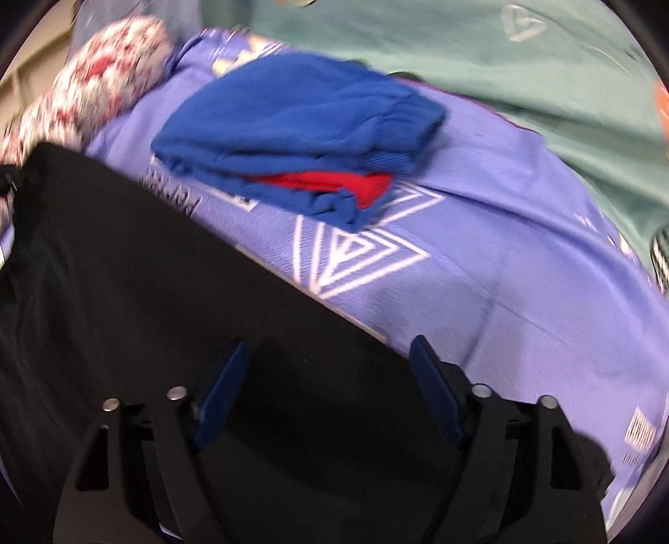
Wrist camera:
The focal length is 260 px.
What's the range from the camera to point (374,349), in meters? 0.120 metres
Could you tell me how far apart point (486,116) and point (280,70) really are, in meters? 0.195 metres
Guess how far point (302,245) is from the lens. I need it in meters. 0.147 metres
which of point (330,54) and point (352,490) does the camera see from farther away point (330,54)
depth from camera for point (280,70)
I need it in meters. 0.157 metres
